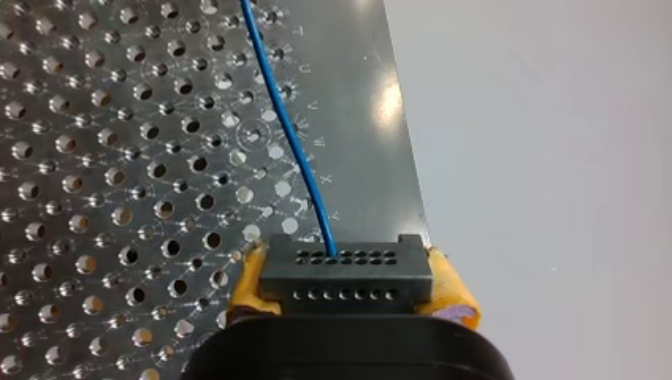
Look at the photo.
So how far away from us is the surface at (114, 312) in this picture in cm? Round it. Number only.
23
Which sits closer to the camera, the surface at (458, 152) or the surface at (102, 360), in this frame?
surface at (102, 360)
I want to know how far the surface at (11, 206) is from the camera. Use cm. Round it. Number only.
23
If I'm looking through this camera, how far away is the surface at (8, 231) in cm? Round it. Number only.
23
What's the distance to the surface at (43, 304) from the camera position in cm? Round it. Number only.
23
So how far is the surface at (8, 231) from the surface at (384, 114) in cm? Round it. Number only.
19
